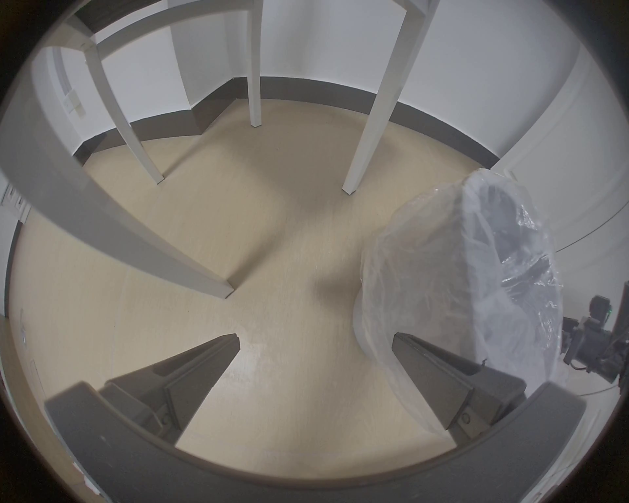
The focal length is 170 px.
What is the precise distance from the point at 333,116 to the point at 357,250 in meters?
0.52

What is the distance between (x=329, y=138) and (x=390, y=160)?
0.20m

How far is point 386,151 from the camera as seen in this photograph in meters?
0.47

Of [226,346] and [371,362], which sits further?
[371,362]

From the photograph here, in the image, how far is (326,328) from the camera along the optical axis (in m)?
0.27

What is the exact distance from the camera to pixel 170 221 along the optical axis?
0.30m

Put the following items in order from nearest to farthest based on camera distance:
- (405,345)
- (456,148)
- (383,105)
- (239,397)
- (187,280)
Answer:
(405,345)
(187,280)
(383,105)
(239,397)
(456,148)

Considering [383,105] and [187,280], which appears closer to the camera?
[187,280]

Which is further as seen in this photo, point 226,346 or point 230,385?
point 230,385

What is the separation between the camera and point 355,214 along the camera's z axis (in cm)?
35.7

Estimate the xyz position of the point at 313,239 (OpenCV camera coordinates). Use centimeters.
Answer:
(-0.3, -2.4, 32.2)

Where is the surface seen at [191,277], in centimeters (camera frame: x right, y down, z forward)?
(-13.3, 2.7, 15.8)

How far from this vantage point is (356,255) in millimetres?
321

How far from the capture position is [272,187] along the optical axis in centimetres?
35.6

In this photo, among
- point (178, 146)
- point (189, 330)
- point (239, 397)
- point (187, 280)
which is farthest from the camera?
point (178, 146)

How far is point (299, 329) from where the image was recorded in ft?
0.86

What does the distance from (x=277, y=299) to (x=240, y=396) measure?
180 mm

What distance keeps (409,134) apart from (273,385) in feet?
2.94

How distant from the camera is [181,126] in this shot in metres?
0.36

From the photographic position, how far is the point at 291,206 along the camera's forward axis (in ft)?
1.13

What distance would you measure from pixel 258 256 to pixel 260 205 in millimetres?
111

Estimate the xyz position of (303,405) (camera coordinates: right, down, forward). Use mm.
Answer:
(-18, 250, 217)

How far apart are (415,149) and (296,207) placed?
20.82 inches
